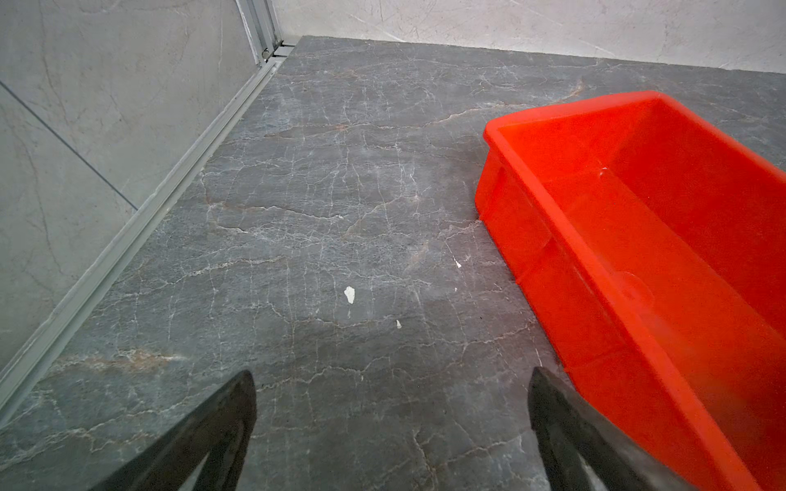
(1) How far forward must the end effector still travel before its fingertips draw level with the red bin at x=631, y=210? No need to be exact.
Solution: 0.12 m.
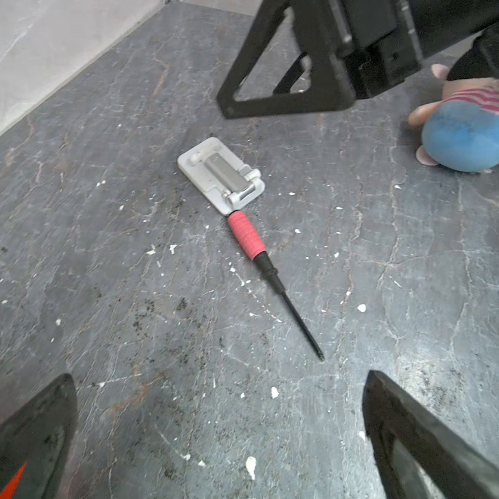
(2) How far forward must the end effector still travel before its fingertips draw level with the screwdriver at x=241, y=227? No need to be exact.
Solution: 0.22 m.
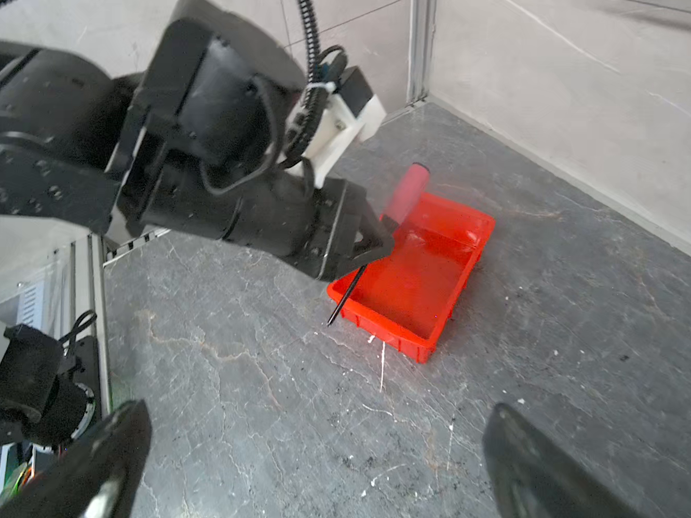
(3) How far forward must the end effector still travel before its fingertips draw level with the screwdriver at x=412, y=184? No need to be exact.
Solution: 0.24 m.
